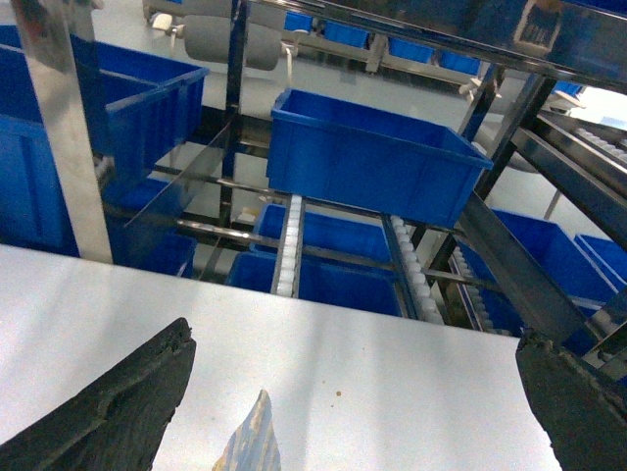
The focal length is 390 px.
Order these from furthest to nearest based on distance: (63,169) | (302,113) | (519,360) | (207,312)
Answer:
1. (302,113)
2. (207,312)
3. (63,169)
4. (519,360)

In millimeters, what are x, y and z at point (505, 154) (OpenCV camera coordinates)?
(486, -241, 1032)

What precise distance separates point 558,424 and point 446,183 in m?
0.810

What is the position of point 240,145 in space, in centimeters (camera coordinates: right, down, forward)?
(-22.8, -28.5, 111.7)

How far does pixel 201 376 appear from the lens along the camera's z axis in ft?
1.227

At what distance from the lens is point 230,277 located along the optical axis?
0.994m

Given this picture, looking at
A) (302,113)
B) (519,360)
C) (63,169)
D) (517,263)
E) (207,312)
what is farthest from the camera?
(302,113)

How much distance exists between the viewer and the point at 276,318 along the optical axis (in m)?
0.441

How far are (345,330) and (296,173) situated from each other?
0.466 metres

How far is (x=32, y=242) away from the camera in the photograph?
0.517m

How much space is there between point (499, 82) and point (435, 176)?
332 mm

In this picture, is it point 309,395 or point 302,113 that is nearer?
point 309,395

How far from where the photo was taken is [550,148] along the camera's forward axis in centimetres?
88.2

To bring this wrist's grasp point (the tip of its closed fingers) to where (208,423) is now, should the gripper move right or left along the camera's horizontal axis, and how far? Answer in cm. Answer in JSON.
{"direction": "left", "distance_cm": 10.7}

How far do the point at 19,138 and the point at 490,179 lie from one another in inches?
40.40

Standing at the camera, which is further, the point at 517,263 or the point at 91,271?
the point at 517,263

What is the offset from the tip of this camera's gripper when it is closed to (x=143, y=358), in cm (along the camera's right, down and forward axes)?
(-4.6, 0.1, -1.9)

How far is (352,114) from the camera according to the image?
104.6cm

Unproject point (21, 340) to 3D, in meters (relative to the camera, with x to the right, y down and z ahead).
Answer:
(-0.279, 0.087, 0.365)

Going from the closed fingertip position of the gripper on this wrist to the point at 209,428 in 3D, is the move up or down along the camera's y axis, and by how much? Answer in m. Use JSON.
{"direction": "down", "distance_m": 0.135}

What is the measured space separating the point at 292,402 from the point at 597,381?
0.328 metres

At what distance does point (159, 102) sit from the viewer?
0.741 meters

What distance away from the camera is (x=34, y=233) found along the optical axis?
19.72 inches

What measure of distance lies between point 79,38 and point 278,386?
13.37 inches

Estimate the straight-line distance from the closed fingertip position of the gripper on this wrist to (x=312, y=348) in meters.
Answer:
0.332

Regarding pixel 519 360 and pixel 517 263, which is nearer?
pixel 519 360

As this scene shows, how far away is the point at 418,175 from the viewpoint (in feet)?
2.737
